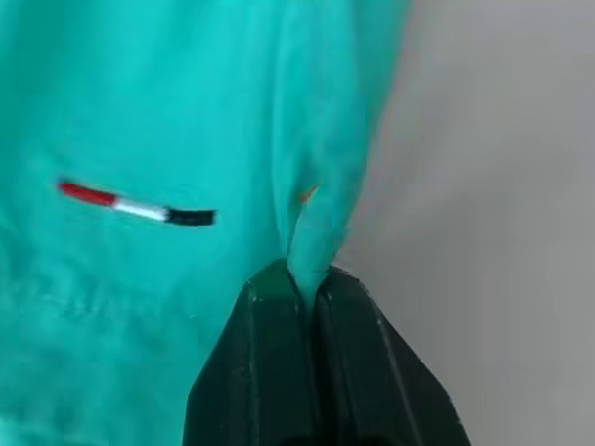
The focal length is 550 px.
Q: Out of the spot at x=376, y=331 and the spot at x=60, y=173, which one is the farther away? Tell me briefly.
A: The spot at x=60, y=173, by depth.
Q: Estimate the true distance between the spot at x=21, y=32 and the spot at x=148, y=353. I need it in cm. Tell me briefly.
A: roughly 7.7 cm
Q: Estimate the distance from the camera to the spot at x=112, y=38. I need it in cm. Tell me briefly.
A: 12.4 cm or so.
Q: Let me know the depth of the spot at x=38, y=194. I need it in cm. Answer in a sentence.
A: That's 11.5 cm.
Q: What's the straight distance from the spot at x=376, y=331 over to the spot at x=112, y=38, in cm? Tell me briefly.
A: Looks like 9.3 cm.
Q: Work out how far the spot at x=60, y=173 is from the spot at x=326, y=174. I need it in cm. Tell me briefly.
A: Approximately 5.9 cm.
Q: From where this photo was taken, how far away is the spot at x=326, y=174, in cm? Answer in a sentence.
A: I'd say 10.3 cm.
